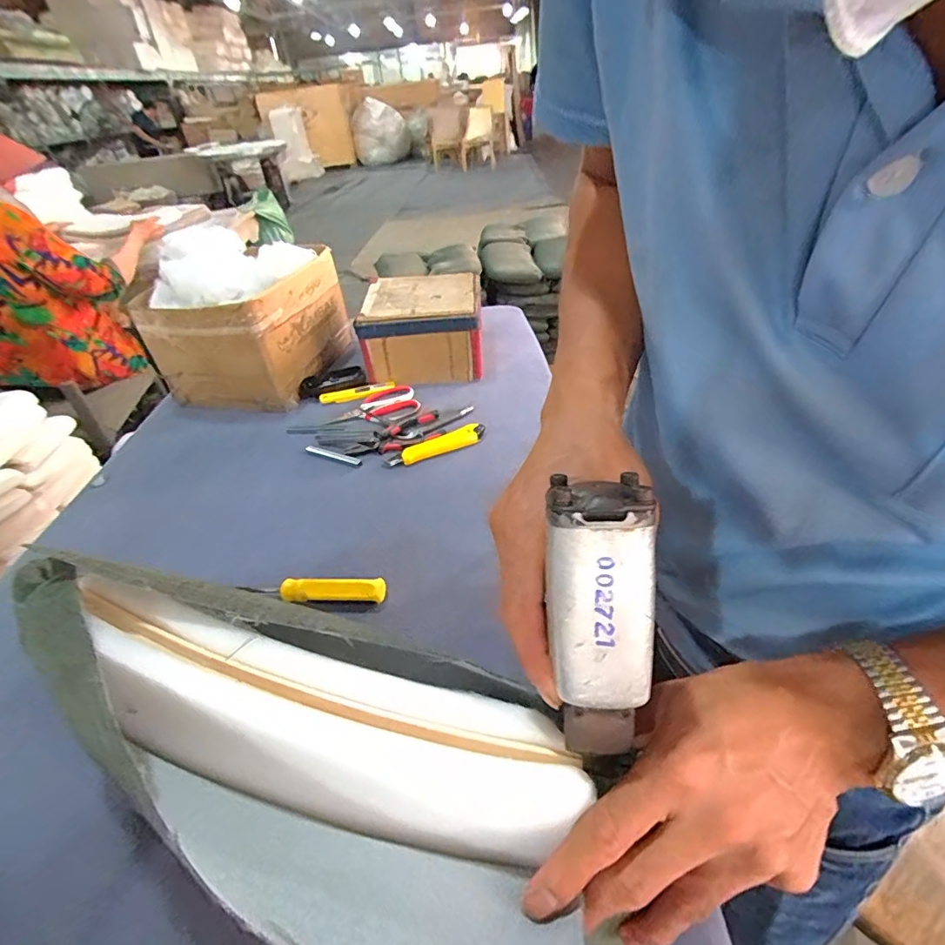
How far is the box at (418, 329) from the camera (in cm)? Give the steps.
Opposite edges: (353, 328), (482, 328)
Actual span parallel to the image plane ≈ 24.3 cm
Span in the image = 482 − 353 = 129 px
Focal length ≈ 500 px
Distance = focal length × actual span ÷ span in the image = 500 × 24.3 ÷ 129 = 94.2 cm
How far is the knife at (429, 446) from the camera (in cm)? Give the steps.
Opposite edges: (388, 465), (485, 429)
Actual span parallel to the image plane ≈ 15.4 cm
Span in the image = √((485 − 388)² + (465 − 429)²) = 103 px
Distance = focal length × actual span ÷ span in the image = 500 × 15.4 ÷ 103 = 74.8 cm
